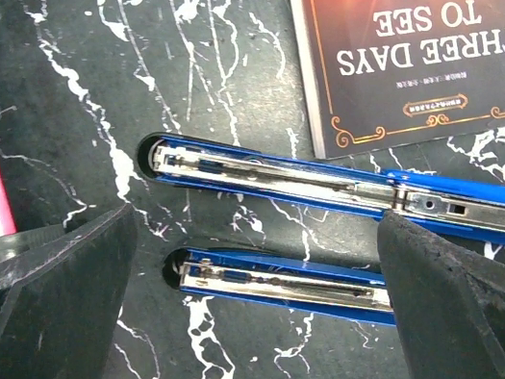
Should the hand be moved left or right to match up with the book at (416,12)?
Right.
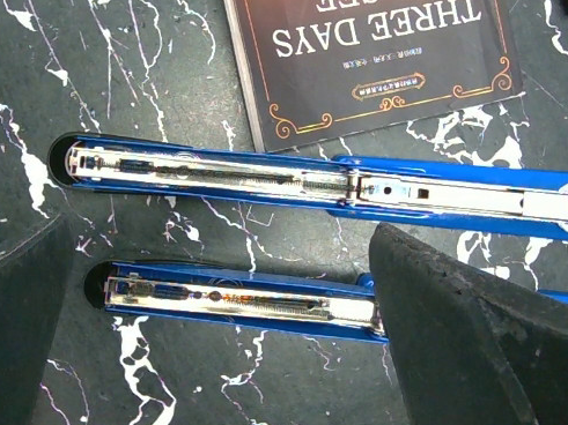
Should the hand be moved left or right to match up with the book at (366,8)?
Right.
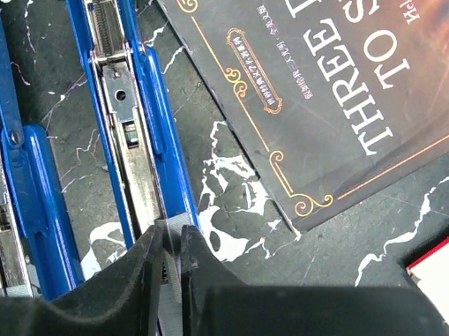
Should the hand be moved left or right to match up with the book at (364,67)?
Right.
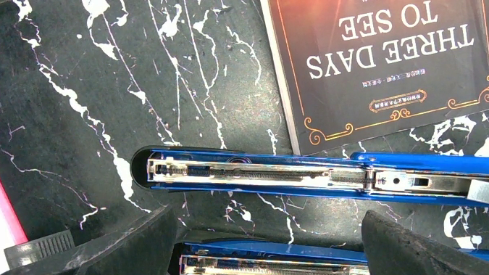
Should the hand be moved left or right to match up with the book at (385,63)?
Right.
